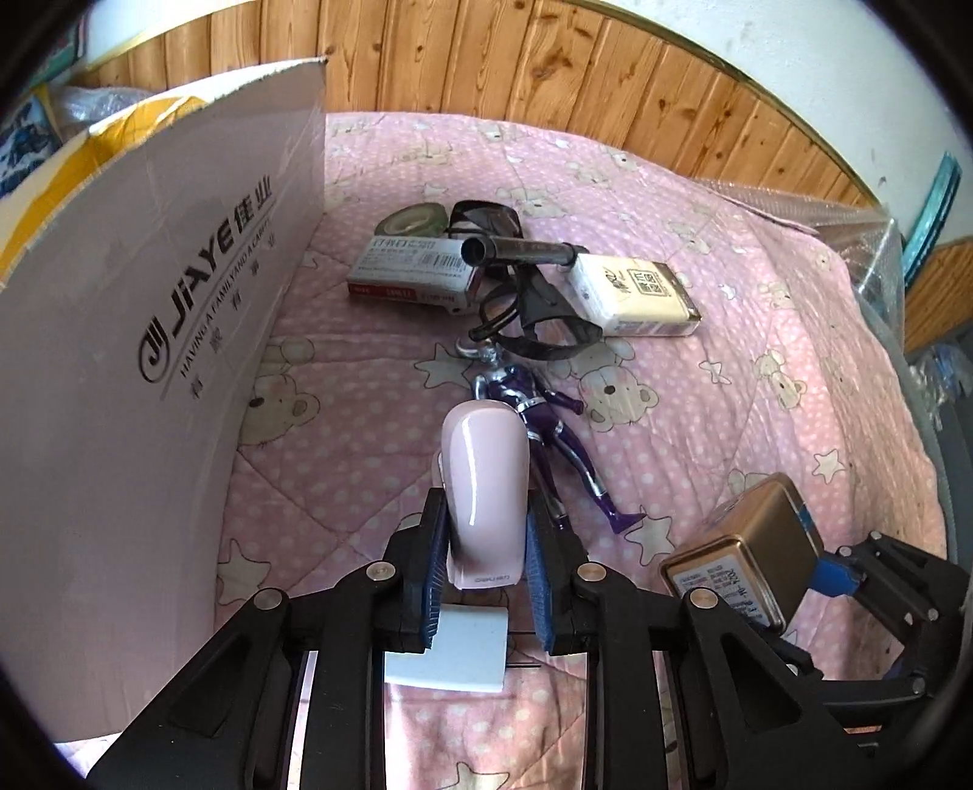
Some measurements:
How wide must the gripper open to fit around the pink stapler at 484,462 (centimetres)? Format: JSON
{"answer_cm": 2.4}
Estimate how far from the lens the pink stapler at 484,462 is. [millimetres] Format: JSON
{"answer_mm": 109}
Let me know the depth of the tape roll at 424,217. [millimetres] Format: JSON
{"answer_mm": 219}
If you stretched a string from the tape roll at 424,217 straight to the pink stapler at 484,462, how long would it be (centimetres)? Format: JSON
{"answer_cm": 17.9}
